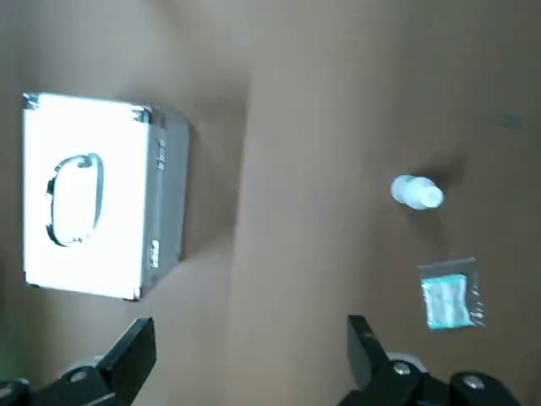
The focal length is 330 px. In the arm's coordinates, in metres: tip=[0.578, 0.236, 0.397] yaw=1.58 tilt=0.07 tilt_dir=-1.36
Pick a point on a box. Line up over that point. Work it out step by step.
Box: pixel (106, 161)
Going straight down, the gripper lands at: (283, 206)
Offset right in the picture ≈ -0.208 m
Offset up in the picture ≈ 0.078 m
Picture right, in the arm's axes = (cos(yaw), sin(yaw)) = (cos(1.58), sin(1.58)) = (-0.009, 1.000)
Picture up, in the arm's axes = (-sin(yaw), cos(yaw)) = (-1.000, -0.009)
Move = offset right × picture right + offset up × picture up = -0.208 × (-0.009, 1.000) + 0.078 × (-1.000, -0.009) = (-0.076, -0.209) m
Goal = tip + move = (0.578, 0.236) + (-0.076, -0.209) = (0.502, 0.027) m
Distance to move = √((-0.076)² + (-0.209)²) = 0.222 m
Lined up already (within 0.02 m)? 0.222 ≥ 0.02, so no
